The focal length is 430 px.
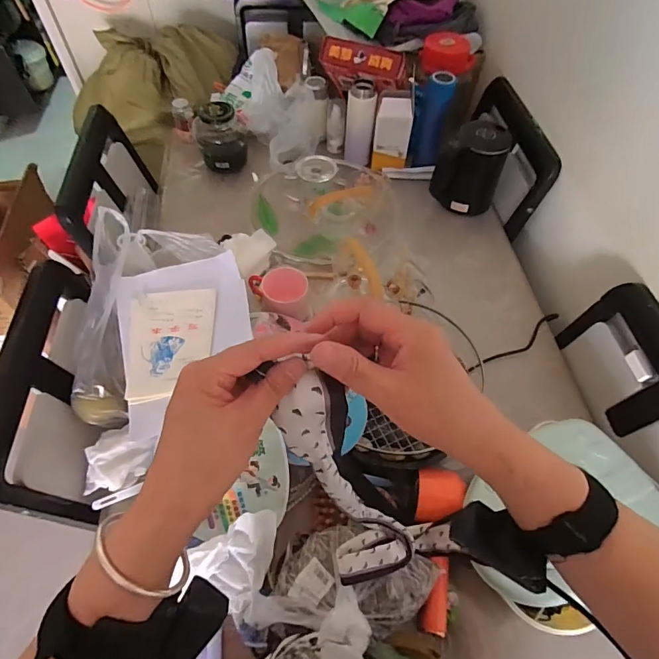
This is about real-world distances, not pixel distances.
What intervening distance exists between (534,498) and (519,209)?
858mm

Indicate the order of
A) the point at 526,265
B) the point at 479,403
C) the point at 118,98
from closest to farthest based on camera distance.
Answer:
the point at 479,403 < the point at 526,265 < the point at 118,98

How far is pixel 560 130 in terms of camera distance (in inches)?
34.33

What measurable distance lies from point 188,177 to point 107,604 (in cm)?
104.4

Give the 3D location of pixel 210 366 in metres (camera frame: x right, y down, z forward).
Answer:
(-0.072, 0.023, 0.258)

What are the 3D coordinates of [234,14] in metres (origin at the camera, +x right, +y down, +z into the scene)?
(-0.314, -1.040, 1.413)

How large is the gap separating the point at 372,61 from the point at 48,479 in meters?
1.031

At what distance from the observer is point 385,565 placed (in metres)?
0.525

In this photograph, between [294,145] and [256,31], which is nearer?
[294,145]

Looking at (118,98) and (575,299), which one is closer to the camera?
(575,299)

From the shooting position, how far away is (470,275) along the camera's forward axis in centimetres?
85.1

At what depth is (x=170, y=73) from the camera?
4.150 feet

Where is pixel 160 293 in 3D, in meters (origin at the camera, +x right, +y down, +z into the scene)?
(-0.290, -0.062, 0.733)

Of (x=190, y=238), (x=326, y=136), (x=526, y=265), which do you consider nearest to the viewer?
(x=190, y=238)

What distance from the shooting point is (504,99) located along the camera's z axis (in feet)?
3.323

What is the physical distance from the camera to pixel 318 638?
0.447 metres

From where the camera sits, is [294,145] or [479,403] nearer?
[479,403]

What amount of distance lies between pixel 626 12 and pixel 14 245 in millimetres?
1317

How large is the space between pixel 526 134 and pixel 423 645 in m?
0.970

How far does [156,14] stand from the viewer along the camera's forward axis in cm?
150.2

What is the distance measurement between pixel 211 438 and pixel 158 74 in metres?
1.398

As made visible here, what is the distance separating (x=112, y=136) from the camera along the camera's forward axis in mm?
1005

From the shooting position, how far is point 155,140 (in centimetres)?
135.5
